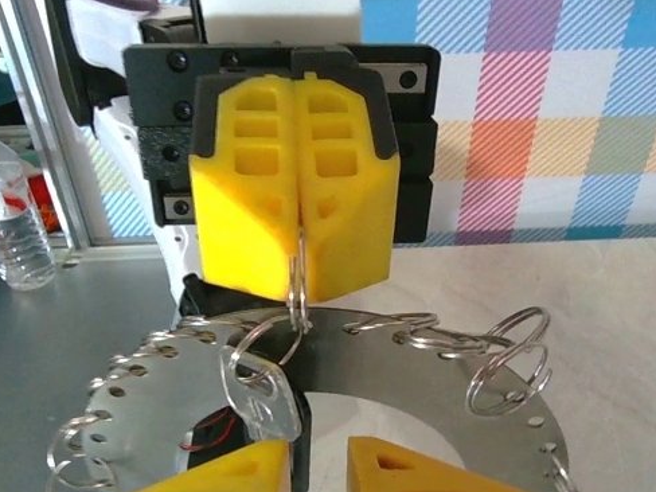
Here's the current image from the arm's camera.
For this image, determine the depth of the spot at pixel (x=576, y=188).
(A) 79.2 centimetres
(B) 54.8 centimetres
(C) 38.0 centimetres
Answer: (A) 79.2 centimetres
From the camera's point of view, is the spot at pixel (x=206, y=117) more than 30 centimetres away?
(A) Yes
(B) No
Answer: (B) No
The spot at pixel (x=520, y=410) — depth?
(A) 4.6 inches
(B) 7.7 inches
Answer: (A) 4.6 inches
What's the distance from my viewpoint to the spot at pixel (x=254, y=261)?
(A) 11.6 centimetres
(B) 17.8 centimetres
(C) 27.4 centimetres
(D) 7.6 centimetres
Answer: (A) 11.6 centimetres
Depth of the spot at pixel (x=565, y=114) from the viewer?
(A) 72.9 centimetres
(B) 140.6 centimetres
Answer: (A) 72.9 centimetres
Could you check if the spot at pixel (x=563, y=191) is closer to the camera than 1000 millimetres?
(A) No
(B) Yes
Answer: (B) Yes
